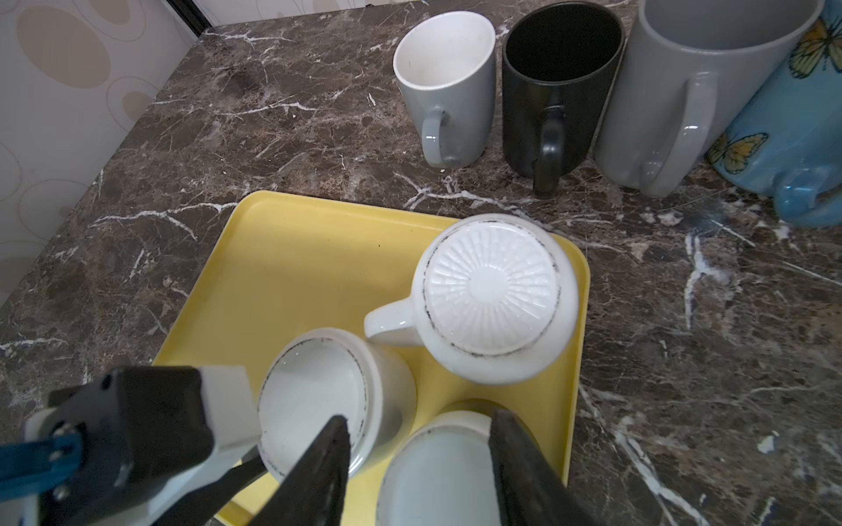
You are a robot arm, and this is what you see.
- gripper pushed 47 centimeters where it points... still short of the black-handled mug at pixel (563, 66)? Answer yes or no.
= No
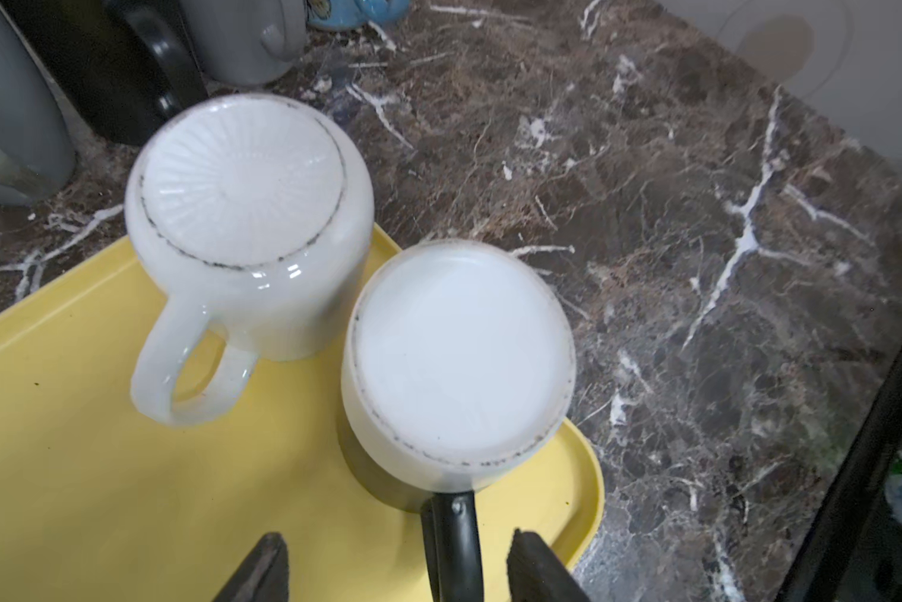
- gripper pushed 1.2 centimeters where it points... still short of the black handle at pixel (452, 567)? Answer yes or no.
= Yes
